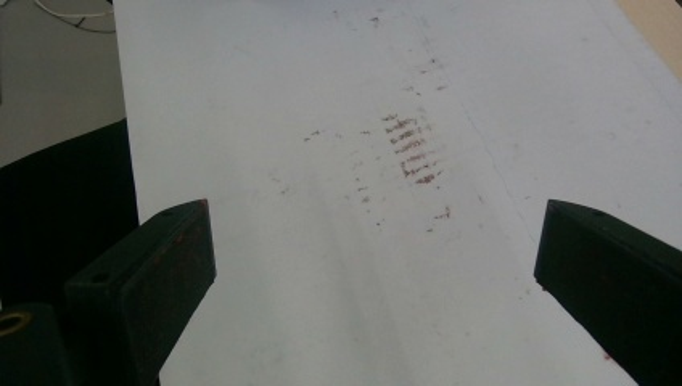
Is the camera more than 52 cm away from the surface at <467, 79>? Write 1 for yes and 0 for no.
0

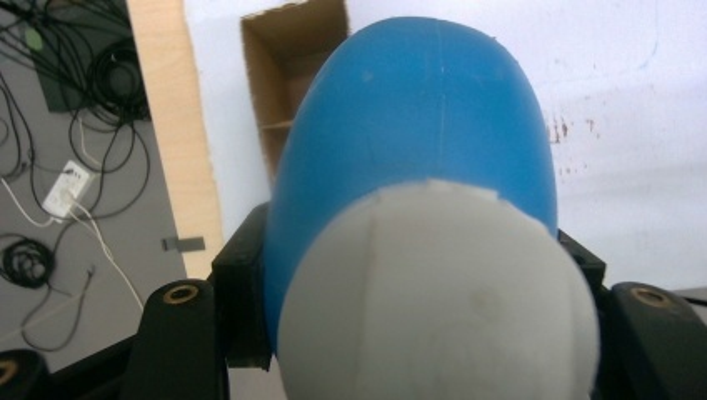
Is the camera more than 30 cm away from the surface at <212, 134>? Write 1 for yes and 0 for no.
1

